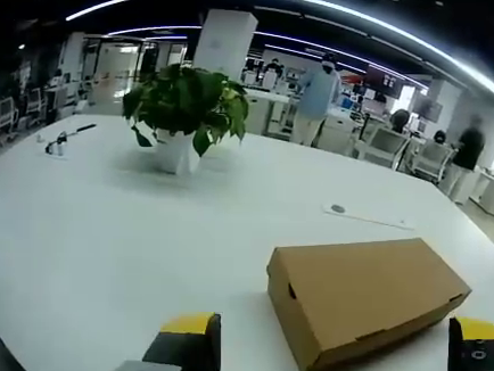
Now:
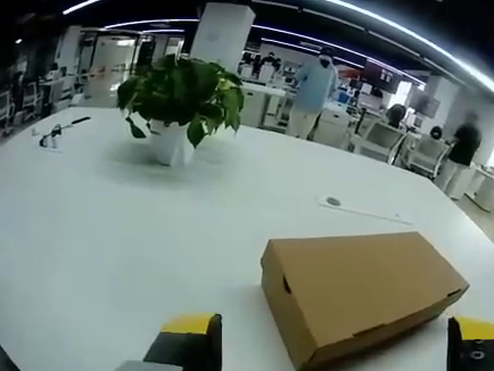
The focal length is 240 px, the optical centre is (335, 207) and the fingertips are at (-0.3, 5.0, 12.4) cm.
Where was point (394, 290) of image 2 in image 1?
[396, 296]
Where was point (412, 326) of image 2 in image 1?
[414, 331]
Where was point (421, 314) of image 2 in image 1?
[423, 319]
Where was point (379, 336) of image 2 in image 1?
[381, 341]
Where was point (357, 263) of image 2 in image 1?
[361, 269]
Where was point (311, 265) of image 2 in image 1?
[316, 272]
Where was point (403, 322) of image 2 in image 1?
[404, 327]
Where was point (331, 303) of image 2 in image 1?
[335, 309]
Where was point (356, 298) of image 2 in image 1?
[359, 304]
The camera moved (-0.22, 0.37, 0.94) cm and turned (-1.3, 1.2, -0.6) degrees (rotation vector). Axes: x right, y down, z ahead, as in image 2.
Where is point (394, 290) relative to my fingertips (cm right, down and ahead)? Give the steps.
Match in image 1: (396, 296)
Lens distortion: small
Corrected for the turn = (396, 296) rotated by (1.3, -1.2, 0.6) degrees = (389, 290)
Shift in x = 389 − 394 = -5 px, too small to triangulate
Depth ≈ 28.8 cm
Right of the camera ≈ 7.5 cm
Down from the camera ≈ 10.6 cm
Offset = (right, down, depth) − fingertips = (7.5, 10.6, 28.8) − (-0.3, 5.0, 12.4) = (7.8, 5.6, 16.4) cm
If I closed now, would that point be between the fingertips? no
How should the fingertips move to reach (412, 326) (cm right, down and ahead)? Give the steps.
Match in image 1: (414, 331)
Lens distortion: too large to triangulate
Depth ≈ 30.9 cm
Right of the camera ≈ 11.3 cm
Down from the camera ≈ 17.4 cm
Offset = (right, down, depth) − fingertips = (11.3, 17.4, 30.9) − (-0.3, 5.0, 12.4) = (11.6, 12.4, 18.5) cm
If I closed now, would that point be between the fingertips? no
